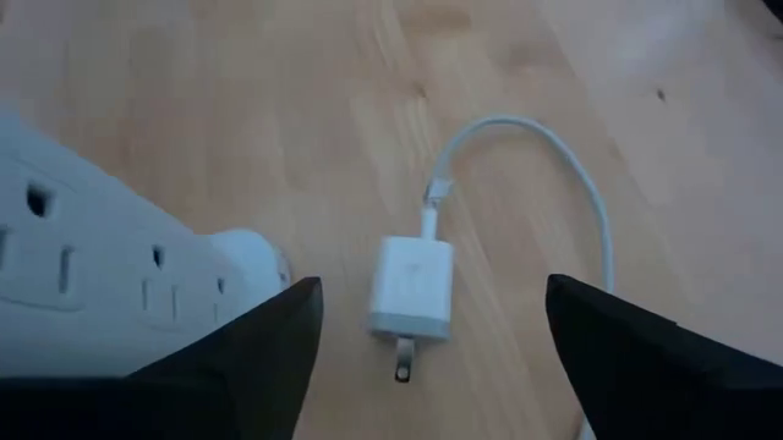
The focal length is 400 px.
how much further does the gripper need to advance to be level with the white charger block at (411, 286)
4.3 centimetres

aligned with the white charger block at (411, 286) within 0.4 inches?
no

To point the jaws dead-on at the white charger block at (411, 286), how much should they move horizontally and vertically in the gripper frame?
0.3 centimetres to the left, 2.5 centimetres down

